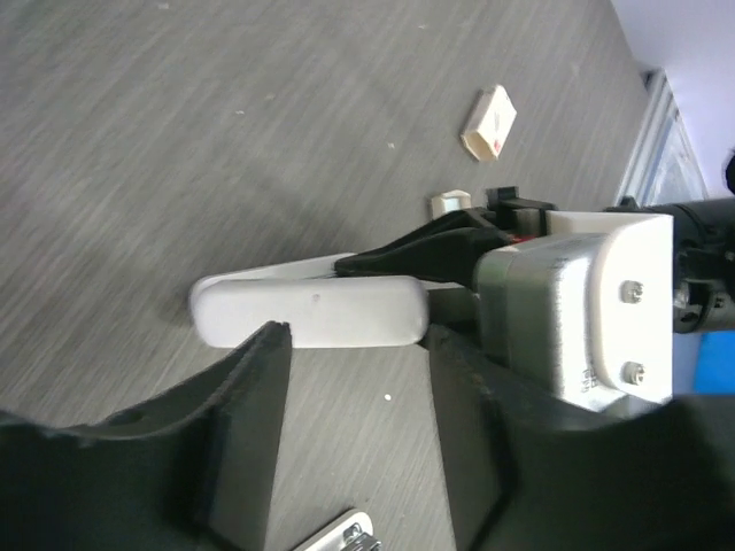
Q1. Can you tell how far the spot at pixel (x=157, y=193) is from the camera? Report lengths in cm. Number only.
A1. 21.5

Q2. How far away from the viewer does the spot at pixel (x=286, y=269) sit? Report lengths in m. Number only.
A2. 0.241

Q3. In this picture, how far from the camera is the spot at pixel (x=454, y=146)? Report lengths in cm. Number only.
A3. 34.7

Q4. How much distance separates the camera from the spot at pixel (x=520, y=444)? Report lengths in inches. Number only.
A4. 2.4

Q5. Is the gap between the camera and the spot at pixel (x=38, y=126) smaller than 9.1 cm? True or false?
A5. false

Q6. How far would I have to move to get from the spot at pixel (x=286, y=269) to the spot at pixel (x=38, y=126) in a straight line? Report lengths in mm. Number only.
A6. 123

